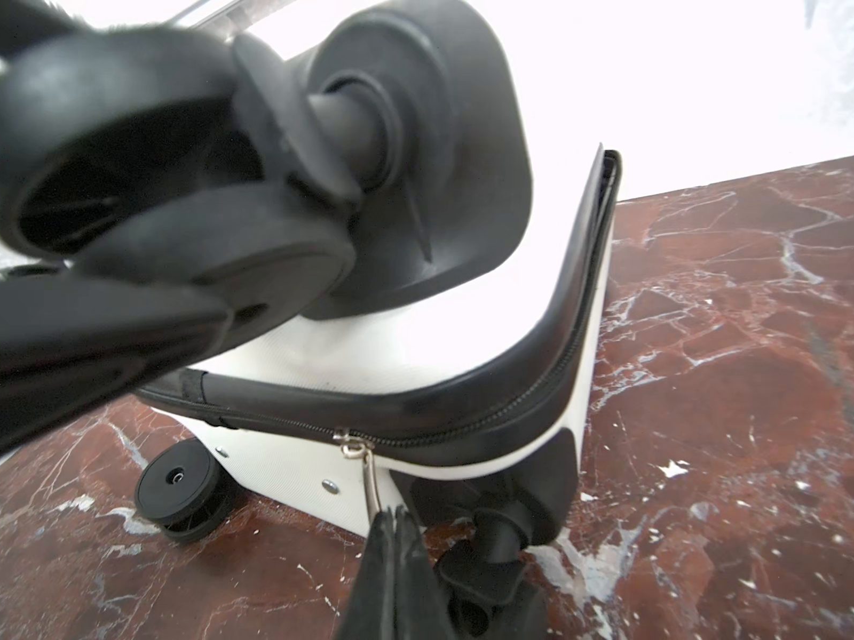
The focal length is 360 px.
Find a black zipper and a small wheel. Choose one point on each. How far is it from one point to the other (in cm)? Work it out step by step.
Black zipper: at (546, 383), depth: about 11.6 cm
Small wheel: at (187, 492), depth: about 25.7 cm
Offset across the image: about 21.6 cm
Depth offset = 25.7 - 11.6 = 14.1 cm
Straight-line distance = sqrt(offset across the image^2 + depth offset^2) = sqrt(21.6^2 + 14.1^2) = 25.8 cm
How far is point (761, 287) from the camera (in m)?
0.29
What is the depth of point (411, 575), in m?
0.07
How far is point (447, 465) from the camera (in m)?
0.12
